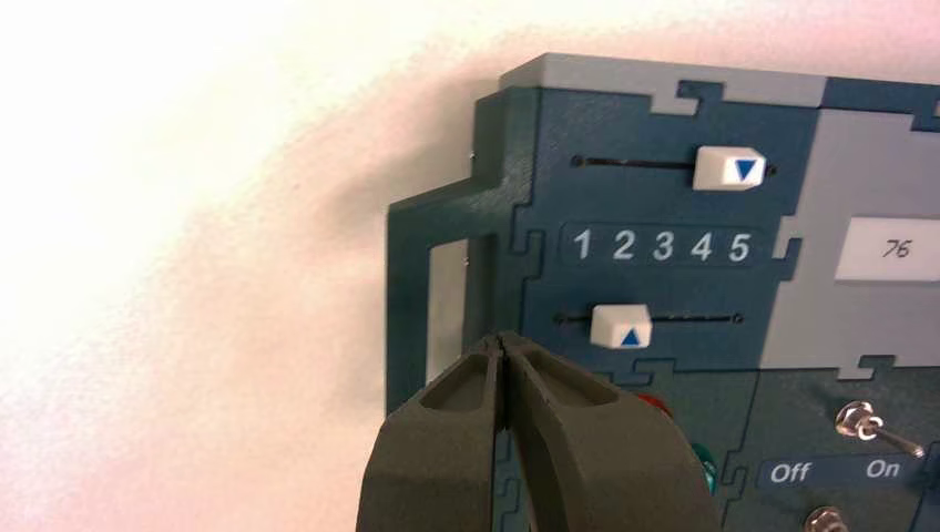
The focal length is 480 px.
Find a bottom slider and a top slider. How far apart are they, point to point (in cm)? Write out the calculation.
Bottom slider: pixel (621, 327), depth ≈ 16.2 cm
Top slider: pixel (727, 169), depth ≈ 14.8 cm
Difference across the image ≈ 5.9 cm
Depth difference = 16.2 - 14.8 = 1.4 cm
Total distance = √(difference across the image² + depth difference²) = √(5.9² + 1.4²) = 6.1 cm
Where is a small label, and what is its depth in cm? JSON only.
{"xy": [893, 249], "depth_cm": 18.5}
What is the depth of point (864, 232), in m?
0.18
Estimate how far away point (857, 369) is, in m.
0.20
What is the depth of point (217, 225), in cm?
23.3
